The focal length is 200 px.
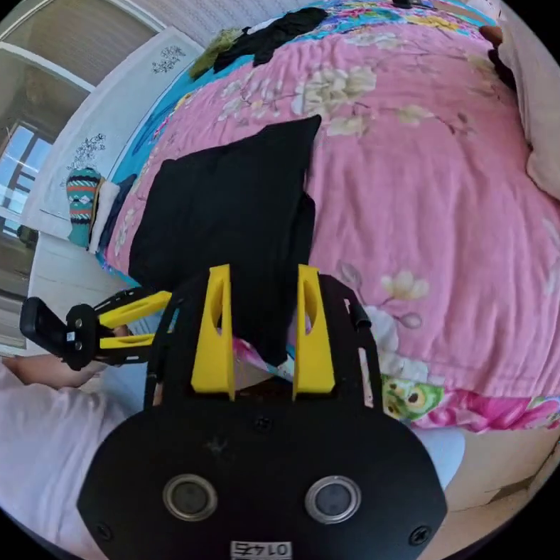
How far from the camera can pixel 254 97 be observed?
397mm

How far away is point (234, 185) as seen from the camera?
307 millimetres

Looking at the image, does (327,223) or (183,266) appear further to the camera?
(183,266)

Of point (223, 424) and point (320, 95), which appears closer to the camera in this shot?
point (223, 424)

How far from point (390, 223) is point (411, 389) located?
0.605ft

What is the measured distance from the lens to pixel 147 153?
0.745 metres

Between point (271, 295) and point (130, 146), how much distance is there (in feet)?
5.139

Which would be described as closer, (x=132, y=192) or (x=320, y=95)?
(x=320, y=95)

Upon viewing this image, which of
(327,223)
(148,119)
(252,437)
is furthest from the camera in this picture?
(148,119)

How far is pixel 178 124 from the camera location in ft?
1.922

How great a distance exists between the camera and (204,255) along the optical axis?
12.26 inches

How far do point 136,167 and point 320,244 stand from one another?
43.12 inches

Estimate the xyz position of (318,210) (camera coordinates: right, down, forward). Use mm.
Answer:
(50, -89, 246)

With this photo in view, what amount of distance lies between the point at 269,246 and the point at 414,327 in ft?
0.632

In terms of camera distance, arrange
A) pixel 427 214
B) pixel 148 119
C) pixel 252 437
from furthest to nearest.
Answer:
pixel 148 119, pixel 427 214, pixel 252 437

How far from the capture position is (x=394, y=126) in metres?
0.200

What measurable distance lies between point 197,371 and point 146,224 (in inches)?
20.88

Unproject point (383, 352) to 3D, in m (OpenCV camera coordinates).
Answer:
(0.109, 0.077, 0.187)

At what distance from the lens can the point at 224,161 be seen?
1.105 feet

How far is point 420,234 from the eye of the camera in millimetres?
178

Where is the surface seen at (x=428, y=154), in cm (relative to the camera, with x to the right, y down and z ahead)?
(18.6, -14.8, 17.5)

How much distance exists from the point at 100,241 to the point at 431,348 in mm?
1130

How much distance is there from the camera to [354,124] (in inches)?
9.42
